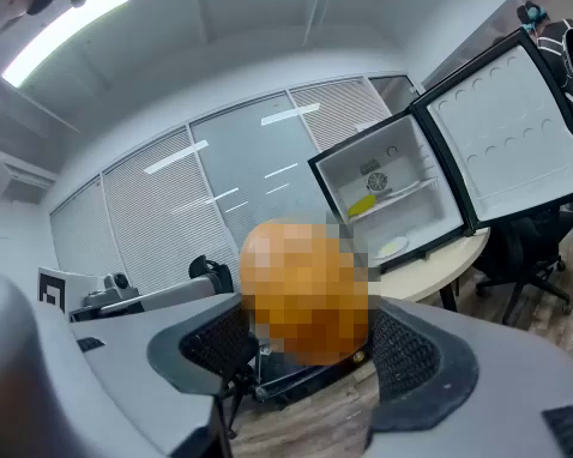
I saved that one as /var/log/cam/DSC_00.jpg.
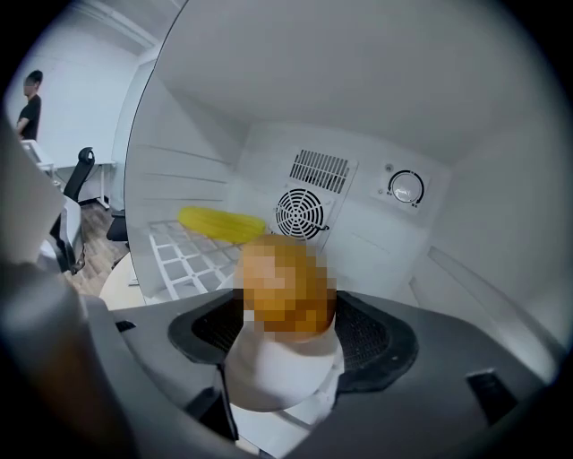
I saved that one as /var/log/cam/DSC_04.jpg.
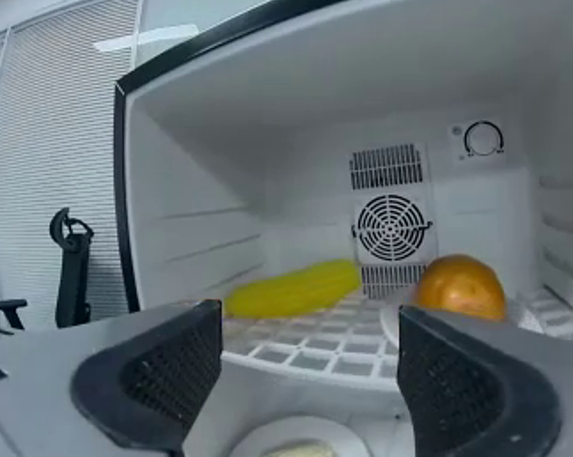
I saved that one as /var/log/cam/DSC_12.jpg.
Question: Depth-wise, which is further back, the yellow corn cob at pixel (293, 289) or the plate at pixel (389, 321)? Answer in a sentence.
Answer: Between the yellow corn cob at pixel (293, 289) and the plate at pixel (389, 321), the greater distance from the camera belongs to the yellow corn cob.

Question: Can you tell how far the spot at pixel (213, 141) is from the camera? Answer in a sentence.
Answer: The camera sees the spot at pixel (213, 141) at a depth of 0.28 meters.

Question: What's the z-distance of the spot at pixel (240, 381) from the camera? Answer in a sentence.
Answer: The scene depth at the spot at pixel (240, 381) is 0.31 meters.

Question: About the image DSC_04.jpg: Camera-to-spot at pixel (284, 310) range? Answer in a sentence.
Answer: The z-distance from the camera to the spot at pixel (284, 310) is 0.07 meters.

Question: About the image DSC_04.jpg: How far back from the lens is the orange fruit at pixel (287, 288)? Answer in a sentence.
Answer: The range from the camera to the orange fruit at pixel (287, 288) is 0.08 meters.

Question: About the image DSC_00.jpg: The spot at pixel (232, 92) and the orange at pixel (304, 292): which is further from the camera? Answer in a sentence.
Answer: Out of the spot at pixel (232, 92) and the orange at pixel (304, 292), the one further from the camera is the spot at pixel (232, 92).

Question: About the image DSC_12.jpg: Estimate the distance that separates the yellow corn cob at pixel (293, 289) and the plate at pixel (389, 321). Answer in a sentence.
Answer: The yellow corn cob at pixel (293, 289) and the plate at pixel (389, 321) sit about 0.12 meters from each other.

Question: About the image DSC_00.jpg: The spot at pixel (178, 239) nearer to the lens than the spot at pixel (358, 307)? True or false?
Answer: false

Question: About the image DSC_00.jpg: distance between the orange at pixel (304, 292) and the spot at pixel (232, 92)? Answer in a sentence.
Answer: The 3D distance between the orange at pixel (304, 292) and the spot at pixel (232, 92) comes to 2.18 meters.

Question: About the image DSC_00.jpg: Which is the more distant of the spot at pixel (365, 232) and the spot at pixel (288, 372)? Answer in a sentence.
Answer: Checking the spot at pixel (365, 232) against the spot at pixel (288, 372), the farther from the camera turns out to be the spot at pixel (288, 372).

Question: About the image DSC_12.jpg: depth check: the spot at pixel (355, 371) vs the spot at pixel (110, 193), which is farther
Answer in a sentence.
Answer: In terms of distance to the camera, between the spot at pixel (355, 371) and the spot at pixel (110, 193) the larger belongs to the spot at pixel (110, 193).

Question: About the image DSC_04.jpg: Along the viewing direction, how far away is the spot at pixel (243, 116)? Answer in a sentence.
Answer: The spot at pixel (243, 116) is at a depth of 0.18 meters.

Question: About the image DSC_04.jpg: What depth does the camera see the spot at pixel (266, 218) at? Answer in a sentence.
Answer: The range from the camera to the spot at pixel (266, 218) is 0.24 meters.

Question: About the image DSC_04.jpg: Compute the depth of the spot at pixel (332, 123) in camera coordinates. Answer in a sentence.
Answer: Looking through the camera, the spot at pixel (332, 123) is about 0.15 meters away.

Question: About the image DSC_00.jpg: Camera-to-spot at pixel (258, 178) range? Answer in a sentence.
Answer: Relative to the camera, the spot at pixel (258, 178) sits at a depth of 1.56 meters.

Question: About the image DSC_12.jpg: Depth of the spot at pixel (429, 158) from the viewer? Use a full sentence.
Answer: The distance from the camera to the spot at pixel (429, 158) comes out to 0.28 meters.

